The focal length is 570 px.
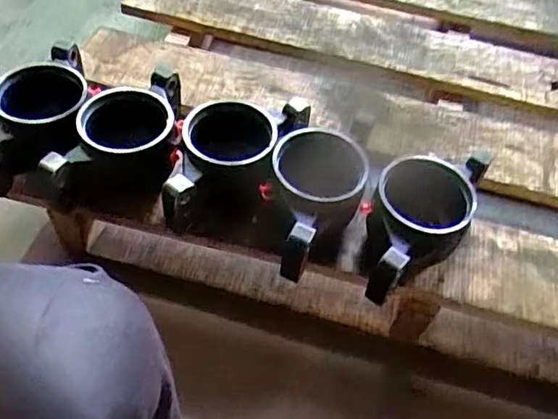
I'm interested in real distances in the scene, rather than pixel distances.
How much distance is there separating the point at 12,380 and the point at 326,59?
943 millimetres

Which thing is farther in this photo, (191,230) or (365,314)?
(365,314)

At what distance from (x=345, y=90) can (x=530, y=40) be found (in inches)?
18.53

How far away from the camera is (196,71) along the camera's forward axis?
94.8 centimetres

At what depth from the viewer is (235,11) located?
3.475 ft

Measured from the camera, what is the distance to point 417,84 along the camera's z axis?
1.031 metres

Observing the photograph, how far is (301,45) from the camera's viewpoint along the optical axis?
1.032 meters

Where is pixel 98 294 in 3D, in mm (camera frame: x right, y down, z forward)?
(-85, 40, 268)

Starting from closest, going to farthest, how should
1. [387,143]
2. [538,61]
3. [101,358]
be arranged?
1. [101,358]
2. [387,143]
3. [538,61]

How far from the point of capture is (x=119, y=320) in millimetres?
264

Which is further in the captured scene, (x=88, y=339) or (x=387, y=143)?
(x=387, y=143)

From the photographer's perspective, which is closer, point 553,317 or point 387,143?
point 553,317

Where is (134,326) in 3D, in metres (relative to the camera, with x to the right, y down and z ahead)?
(-0.068, 0.055, 0.269)

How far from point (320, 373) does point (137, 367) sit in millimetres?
519

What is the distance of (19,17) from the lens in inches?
41.98

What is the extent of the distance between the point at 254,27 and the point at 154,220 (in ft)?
1.725

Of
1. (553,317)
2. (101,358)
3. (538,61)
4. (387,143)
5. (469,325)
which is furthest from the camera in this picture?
(538,61)

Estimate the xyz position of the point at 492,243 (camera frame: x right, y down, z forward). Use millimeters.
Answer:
(283, 45, 756)

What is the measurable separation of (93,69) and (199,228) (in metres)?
0.389

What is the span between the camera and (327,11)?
1110 mm

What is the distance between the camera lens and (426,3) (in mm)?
1159

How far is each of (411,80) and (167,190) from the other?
0.568 metres

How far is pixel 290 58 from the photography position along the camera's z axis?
1.097 m
